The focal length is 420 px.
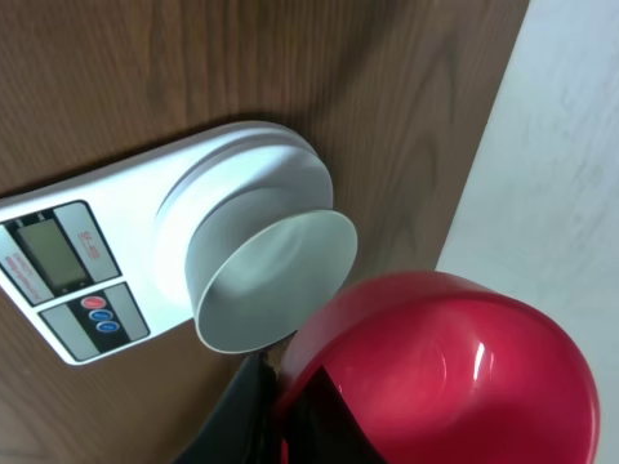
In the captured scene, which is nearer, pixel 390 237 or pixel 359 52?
pixel 359 52

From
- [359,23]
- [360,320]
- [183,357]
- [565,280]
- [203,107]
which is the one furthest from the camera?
[565,280]

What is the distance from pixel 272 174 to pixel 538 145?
0.308 meters

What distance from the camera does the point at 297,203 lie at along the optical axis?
0.251 metres

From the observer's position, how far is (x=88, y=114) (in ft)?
0.695

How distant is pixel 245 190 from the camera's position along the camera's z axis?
0.256 metres

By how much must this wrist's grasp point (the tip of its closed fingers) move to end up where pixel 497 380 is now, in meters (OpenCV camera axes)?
(0.054, 0.004, 0.013)

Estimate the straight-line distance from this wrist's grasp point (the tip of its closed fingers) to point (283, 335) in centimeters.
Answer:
21.6

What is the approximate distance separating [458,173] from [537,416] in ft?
1.388

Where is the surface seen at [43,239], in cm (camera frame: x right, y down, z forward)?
(-14.6, 0.4, 21.9)

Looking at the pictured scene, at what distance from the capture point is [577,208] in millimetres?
430

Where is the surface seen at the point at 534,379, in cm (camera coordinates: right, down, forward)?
(5.6, 3.7, 10.7)

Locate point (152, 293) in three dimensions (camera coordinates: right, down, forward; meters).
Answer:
(-0.111, 0.043, 0.290)

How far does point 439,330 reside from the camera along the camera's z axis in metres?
0.107

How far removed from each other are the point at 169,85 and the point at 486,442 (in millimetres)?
219

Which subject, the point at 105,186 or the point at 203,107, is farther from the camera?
the point at 203,107

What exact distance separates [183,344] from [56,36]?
283 mm

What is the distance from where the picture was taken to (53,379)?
0.314 m

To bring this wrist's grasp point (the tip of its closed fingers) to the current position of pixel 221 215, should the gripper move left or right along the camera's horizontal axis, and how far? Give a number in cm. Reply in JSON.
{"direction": "left", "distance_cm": 4.6}

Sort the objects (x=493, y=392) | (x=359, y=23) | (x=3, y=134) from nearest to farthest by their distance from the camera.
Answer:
(x=493, y=392)
(x=3, y=134)
(x=359, y=23)

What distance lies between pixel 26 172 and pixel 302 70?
0.575 feet

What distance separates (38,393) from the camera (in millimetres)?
313

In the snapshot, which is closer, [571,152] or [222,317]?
[222,317]

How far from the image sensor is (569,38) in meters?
0.368

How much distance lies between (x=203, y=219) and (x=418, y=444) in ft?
0.590

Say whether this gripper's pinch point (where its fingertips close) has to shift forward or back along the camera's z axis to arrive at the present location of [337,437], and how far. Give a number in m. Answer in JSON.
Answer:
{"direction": "back", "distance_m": 0.033}

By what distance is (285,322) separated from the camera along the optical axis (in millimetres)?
310
